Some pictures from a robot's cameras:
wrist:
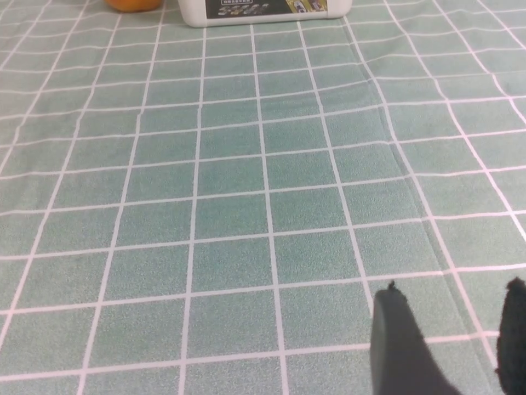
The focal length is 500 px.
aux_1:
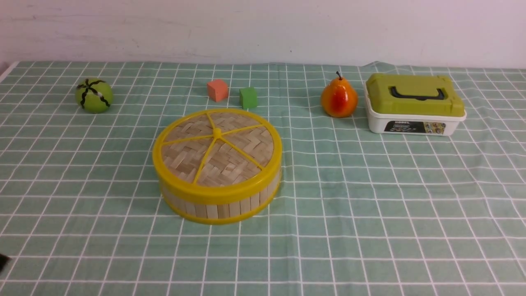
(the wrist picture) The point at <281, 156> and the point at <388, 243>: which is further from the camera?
the point at <281, 156>
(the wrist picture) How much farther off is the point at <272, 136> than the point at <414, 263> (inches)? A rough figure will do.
approximately 4 inches
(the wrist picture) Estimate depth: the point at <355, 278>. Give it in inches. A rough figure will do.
approximately 10 inches
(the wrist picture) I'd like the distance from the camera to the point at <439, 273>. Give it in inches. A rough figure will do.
approximately 10 inches
